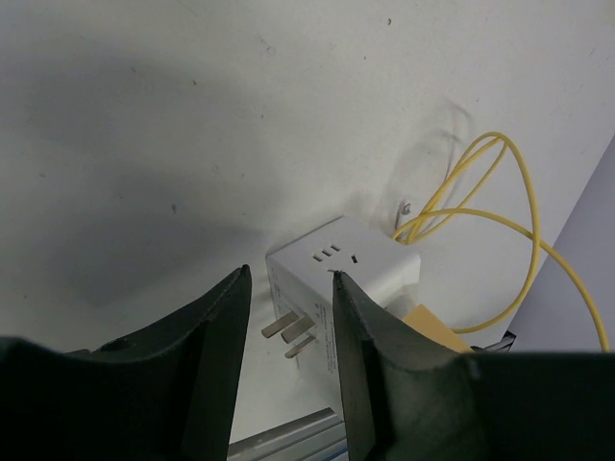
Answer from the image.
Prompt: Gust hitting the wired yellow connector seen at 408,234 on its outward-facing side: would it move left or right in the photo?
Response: left

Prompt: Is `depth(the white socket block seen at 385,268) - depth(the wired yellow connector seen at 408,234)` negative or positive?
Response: negative

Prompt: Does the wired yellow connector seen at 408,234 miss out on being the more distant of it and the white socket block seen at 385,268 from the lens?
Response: no

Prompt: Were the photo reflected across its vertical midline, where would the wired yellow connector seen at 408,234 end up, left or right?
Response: left

